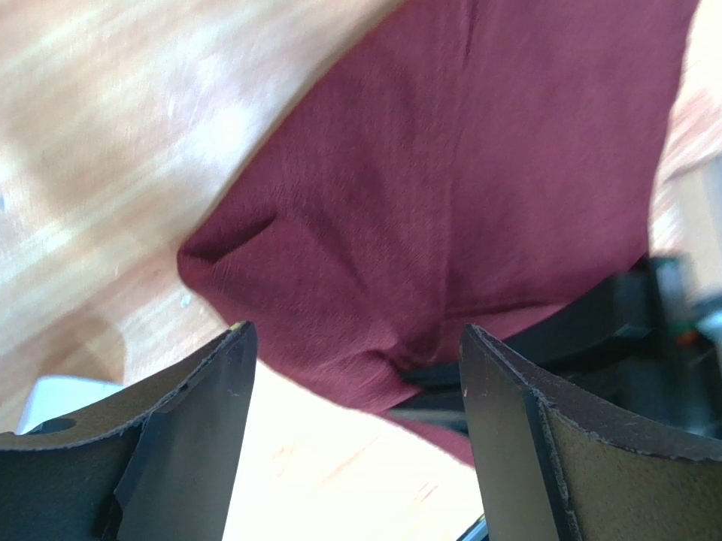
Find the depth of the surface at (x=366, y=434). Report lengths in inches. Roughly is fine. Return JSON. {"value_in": 10}
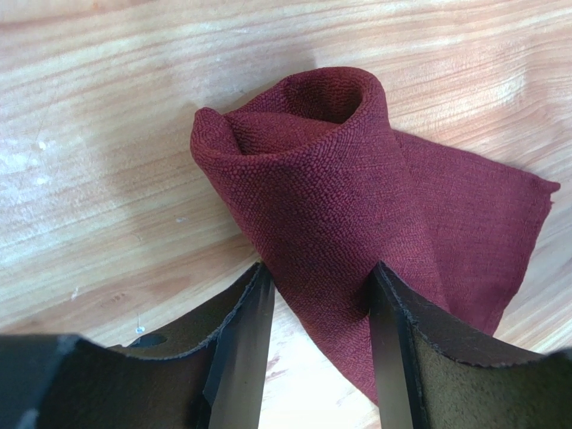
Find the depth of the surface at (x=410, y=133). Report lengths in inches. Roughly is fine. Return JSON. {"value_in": 6}
